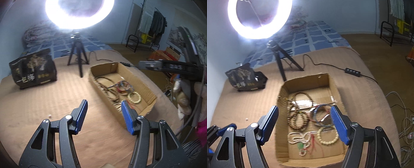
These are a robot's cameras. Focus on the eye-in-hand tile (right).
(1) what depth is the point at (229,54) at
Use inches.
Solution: 22.1
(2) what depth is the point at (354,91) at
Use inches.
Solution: 11.7
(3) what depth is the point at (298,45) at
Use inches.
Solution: 25.9
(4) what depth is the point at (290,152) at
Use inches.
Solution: 7.8
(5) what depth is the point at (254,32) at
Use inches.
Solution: 9.4
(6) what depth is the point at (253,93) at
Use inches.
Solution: 15.2
